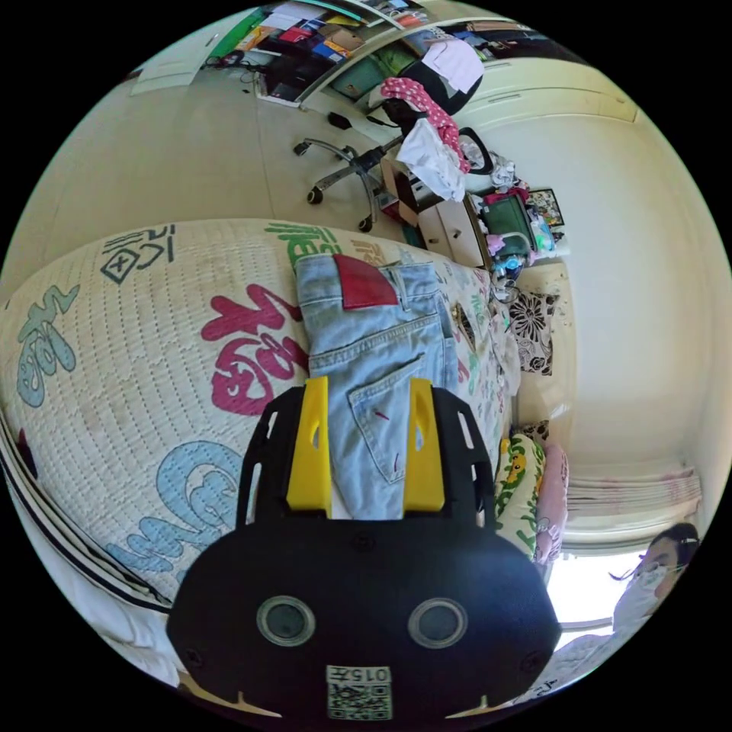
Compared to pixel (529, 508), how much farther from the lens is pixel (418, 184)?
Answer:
235 mm behind.
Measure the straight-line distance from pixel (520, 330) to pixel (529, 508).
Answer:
Approximately 1226 mm.
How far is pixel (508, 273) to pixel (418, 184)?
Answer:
953 mm
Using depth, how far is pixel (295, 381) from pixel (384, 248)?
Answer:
approx 325 mm
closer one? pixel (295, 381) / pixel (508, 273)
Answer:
That would be pixel (295, 381).
